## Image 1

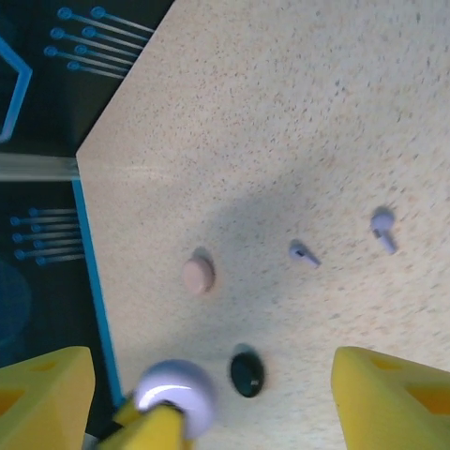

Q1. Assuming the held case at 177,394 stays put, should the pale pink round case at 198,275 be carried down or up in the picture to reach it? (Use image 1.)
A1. down

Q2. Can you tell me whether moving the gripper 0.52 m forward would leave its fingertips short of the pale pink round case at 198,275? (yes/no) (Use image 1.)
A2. no

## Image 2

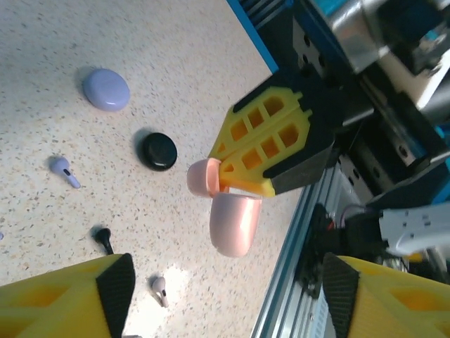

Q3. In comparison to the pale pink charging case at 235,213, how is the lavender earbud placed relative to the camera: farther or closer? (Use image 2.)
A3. farther

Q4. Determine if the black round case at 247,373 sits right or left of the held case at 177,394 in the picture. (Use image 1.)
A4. right

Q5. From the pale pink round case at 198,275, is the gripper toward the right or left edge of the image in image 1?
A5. right

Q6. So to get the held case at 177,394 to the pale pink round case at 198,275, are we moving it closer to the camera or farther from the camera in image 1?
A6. farther

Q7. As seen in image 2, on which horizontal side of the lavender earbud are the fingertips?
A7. right

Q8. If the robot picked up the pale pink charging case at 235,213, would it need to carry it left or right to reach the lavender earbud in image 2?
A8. left

